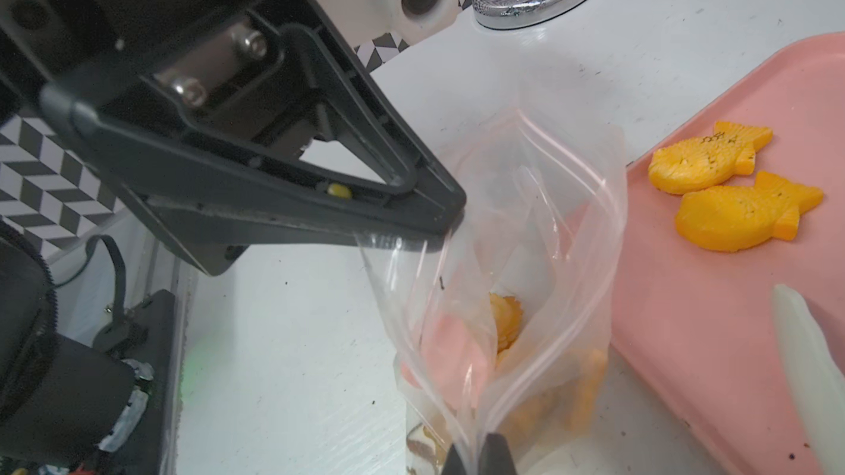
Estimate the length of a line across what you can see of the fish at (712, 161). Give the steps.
Real span ≈ 2.7 cm
Endpoints: (705, 136), (719, 184)
Span in pixels = √((719 − 705)² + (184 − 136)²) = 50 px
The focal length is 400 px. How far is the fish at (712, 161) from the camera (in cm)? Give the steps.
Distance = focal length × real span / span in pixels = 400 × 2.7 / 50 = 21.6 cm
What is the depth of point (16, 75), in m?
0.090
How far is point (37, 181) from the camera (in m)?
0.425
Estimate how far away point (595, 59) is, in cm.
32.2
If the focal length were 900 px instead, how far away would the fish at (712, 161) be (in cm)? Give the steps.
Distance = focal length × real span / span in pixels = 900 × 2.7 / 50 = 48.6 cm
